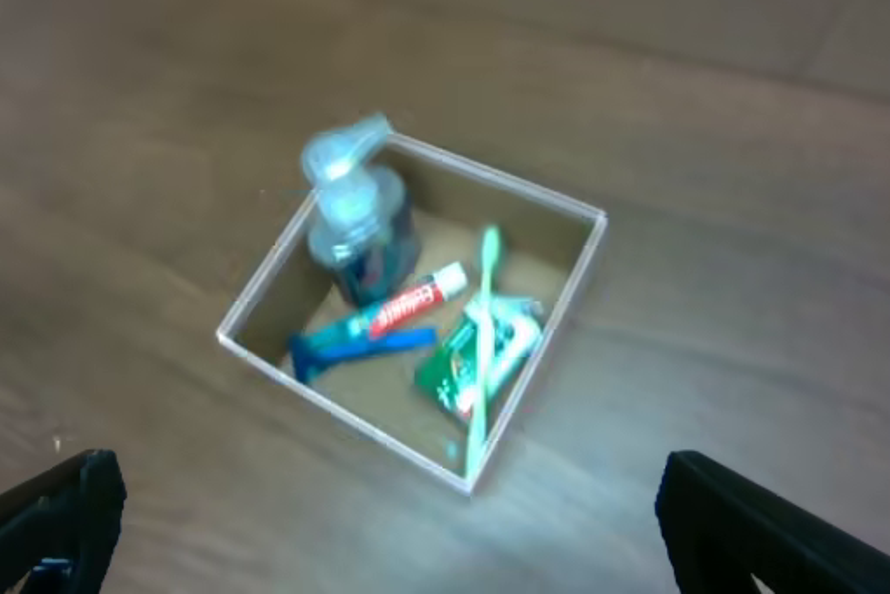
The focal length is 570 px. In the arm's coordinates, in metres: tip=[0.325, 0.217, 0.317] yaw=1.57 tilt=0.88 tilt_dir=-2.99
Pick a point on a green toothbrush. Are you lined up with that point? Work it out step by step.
Green toothbrush: at (488, 243)
Going straight down, the gripper lands at: (468, 527)
Error right in the picture: about 0.028 m
Error up in the picture: about 0.202 m
Picture right, in the arm's axes = (cos(yaw), sin(yaw)) = (cos(1.57), sin(1.57)) = (0.001, 1.000)
Picture up, in the arm's axes = (-sin(yaw), cos(yaw)) = (-1.000, 0.001)
Move = error right * picture right + error up * picture up = 0.028 * (0.001, 1.000) + 0.202 * (-1.000, 0.001) = (-0.202, 0.028) m
New position = tip + move = (0.325, 0.217) + (-0.202, 0.028) = (0.123, 0.245) m
Length of the move = sqrt((-0.202)^2 + 0.028^2) = 0.204 m
Lined up (within 0.02 m)? 0.204 >= 0.02, so no
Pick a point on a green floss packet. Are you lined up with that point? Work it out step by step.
Green floss packet: at (446, 370)
Going straight down, the gripper lands at: (468, 527)
Error right in the picture: about -0.009 m
Error up in the picture: about 0.102 m
Picture right, in the arm's axes = (cos(yaw), sin(yaw)) = (cos(1.57), sin(1.57)) = (0.001, 1.000)
Picture up, in the arm's axes = (-sin(yaw), cos(yaw)) = (-1.000, 0.001)
Move = error right * picture right + error up * picture up = -0.009 * (0.001, 1.000) + 0.102 * (-1.000, 0.001) = (-0.102, -0.009) m
New position = tip + move = (0.325, 0.217) + (-0.102, -0.009) = (0.223, 0.208) m
Length of the move = sqrt((-0.102)^2 + (-0.009)^2) = 0.102 m
Lined up (within 0.02 m)? 0.102 >= 0.02, so no
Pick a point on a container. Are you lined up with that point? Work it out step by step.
Container: at (469, 195)
Going straight down, the gripper lands at: (468, 527)
Error right in the picture: about 0.016 m
Error up in the picture: about 0.224 m
Picture right, in the arm's axes = (cos(yaw), sin(yaw)) = (cos(1.57), sin(1.57)) = (0.001, 1.000)
Picture up, in the arm's axes = (-sin(yaw), cos(yaw)) = (-1.000, 0.001)
Move = error right * picture right + error up * picture up = 0.016 * (0.001, 1.000) + 0.224 * (-1.000, 0.001) = (-0.224, 0.016) m
New position = tip + move = (0.325, 0.217) + (-0.224, 0.016) = (0.101, 0.233) m
Length of the move = sqrt((-0.224)^2 + 0.016^2) = 0.225 m
Lined up (within 0.02 m)? 0.225 >= 0.02, so no
